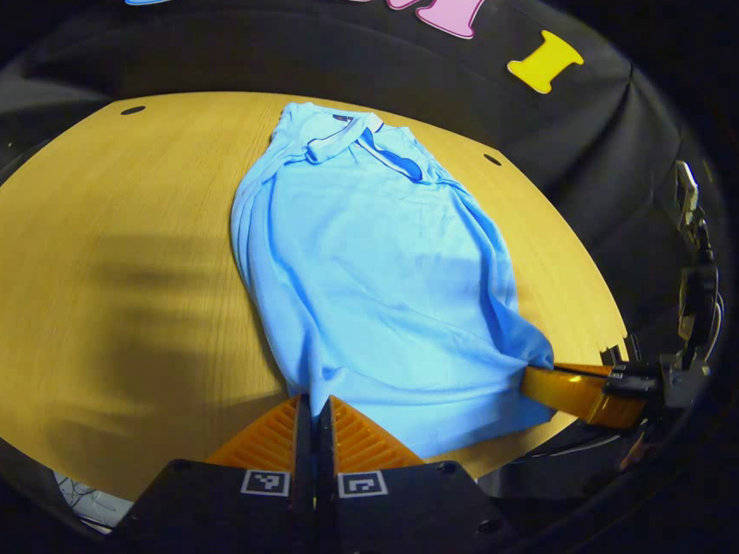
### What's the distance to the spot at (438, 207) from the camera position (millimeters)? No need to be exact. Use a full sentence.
The camera depth at the spot at (438, 207) is 320 mm.

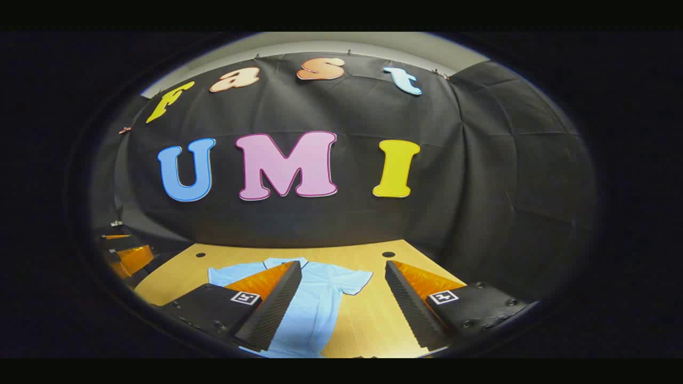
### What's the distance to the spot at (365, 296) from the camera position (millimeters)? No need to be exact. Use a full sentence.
The camera depth at the spot at (365, 296) is 445 mm.

